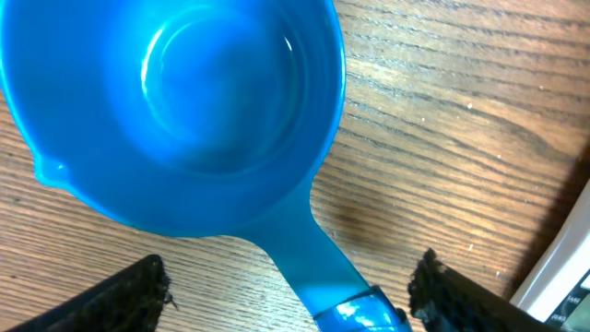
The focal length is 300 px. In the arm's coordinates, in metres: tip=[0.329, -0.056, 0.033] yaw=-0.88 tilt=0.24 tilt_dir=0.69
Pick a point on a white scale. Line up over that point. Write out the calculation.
White scale: at (551, 295)
Going straight down, the gripper lands at: (292, 272)
Gap right in the image ≈ 0.108 m
Gap up in the image ≈ -0.025 m
Image right, in the arm's axes = (cos(yaw), sin(yaw)) = (cos(-0.88), sin(-0.88)) = (0.637, -0.771)
Image up, in the arm's axes = (-sin(yaw), cos(yaw)) = (0.771, 0.637)
Move = gap right · image right + gap up · image up = 0.108 · (0.637, -0.771) + (-0.025) · (0.771, 0.637) = (0.050, -0.099) m
New position = tip + move = (0.329, -0.056) + (0.050, -0.099) = (0.379, -0.155) m
Distance to move = √(0.050² + (-0.099)²) = 0.111 m
Lined up before moving (within 0.02 m)? 0.111 ≥ 0.02, so no
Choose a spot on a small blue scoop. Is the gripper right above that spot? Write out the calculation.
Small blue scoop: at (175, 96)
Going straight down, the gripper lands at: (292, 272)
Gap right in the image ≈ -0.047 m
Gap up in the image ≈ 0.054 m
Image right, in the arm's axes = (cos(yaw), sin(yaw)) = (cos(-0.88), sin(-0.88)) = (0.637, -0.771)
Image up, in the arm's axes = (-sin(yaw), cos(yaw)) = (0.771, 0.637)
Move = gap right · image right + gap up · image up = -0.047 · (0.637, -0.771) + 0.054 · (0.771, 0.637) = (0.012, 0.071) m
New position = tip + move = (0.329, -0.056) + (0.012, 0.071) = (0.341, 0.015) m
Distance to move = √(0.012² + 0.071²) = 0.072 m
Lined up (within 0.02 m)? 0.072 ≥ 0.02, so no
